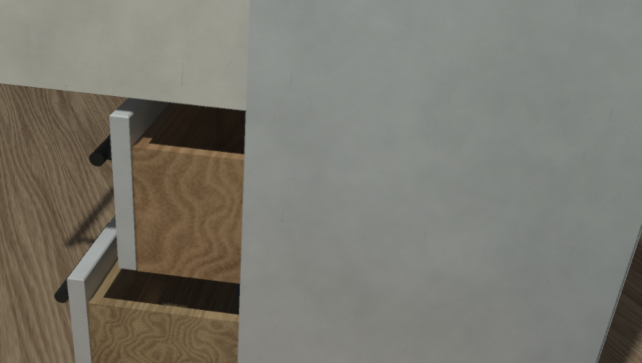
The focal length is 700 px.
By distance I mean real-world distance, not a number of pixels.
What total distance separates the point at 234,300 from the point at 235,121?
16.6 centimetres

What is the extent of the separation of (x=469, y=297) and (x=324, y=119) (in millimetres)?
146

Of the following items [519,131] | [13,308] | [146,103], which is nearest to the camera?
[519,131]

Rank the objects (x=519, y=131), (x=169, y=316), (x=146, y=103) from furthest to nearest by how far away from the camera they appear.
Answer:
(x=169, y=316), (x=146, y=103), (x=519, y=131)

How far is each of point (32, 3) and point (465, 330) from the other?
0.325 metres

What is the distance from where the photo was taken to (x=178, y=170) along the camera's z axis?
432 millimetres

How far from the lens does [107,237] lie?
524 mm

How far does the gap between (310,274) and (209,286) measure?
0.249 m

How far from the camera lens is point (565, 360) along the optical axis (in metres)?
0.447

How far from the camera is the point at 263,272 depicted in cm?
44.0

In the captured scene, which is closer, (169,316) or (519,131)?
(519,131)

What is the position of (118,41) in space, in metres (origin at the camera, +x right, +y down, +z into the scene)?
(-0.116, -0.080, 0.398)

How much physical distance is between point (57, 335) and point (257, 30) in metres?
0.369

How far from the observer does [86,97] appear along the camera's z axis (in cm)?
110.3

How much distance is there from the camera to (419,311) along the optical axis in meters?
0.441

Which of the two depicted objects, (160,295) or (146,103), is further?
(160,295)

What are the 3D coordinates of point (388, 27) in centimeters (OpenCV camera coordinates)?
(3.5, -8.0, 36.3)

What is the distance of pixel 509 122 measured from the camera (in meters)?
0.380

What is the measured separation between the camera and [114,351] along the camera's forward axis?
1.648ft

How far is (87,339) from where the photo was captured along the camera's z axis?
19.58 inches

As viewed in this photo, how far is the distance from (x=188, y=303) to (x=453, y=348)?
277 mm

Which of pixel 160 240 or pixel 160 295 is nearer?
pixel 160 240

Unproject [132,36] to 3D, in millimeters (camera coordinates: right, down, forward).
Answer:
(-107, -83, 396)
